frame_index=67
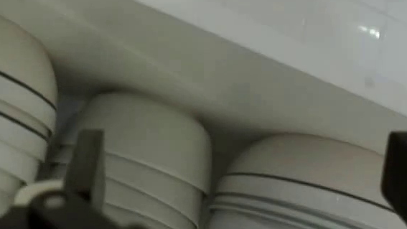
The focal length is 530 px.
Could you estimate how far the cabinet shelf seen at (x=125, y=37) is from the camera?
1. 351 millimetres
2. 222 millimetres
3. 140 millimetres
1.
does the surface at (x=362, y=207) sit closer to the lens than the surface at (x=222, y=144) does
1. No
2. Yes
2.
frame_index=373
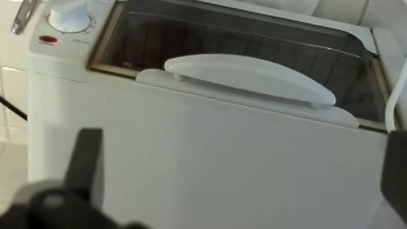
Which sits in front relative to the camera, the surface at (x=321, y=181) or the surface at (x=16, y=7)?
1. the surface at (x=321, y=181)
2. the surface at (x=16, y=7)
1.
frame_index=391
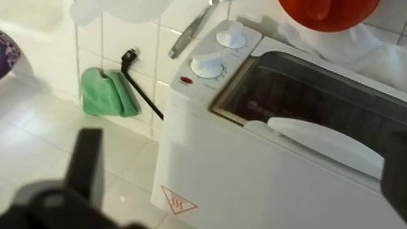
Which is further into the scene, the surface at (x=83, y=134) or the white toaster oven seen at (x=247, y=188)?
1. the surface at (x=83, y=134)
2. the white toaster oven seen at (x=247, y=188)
2.
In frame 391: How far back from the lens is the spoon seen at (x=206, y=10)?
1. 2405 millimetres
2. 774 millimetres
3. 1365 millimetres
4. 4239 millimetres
2.
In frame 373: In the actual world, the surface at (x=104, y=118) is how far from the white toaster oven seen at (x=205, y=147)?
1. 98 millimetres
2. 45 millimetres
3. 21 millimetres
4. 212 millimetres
1.
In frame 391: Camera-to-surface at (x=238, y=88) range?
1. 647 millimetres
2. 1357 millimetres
1.
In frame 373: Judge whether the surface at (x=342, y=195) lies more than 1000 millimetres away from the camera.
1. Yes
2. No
2.
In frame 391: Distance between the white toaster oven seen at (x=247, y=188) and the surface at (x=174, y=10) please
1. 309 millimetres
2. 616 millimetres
1.
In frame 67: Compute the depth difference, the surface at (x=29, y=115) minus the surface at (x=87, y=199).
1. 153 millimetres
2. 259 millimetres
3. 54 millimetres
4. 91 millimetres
2.
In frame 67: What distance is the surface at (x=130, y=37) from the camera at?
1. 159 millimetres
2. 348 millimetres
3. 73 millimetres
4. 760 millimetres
2.
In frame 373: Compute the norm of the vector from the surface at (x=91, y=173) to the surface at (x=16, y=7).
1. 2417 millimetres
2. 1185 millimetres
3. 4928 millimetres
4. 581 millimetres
4.
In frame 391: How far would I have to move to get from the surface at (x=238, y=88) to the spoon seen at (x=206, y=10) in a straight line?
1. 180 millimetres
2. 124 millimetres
1.
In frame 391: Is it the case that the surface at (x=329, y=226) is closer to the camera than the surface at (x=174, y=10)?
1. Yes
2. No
1.
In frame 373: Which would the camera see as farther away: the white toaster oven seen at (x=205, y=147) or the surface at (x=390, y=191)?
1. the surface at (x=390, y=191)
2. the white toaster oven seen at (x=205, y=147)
2.
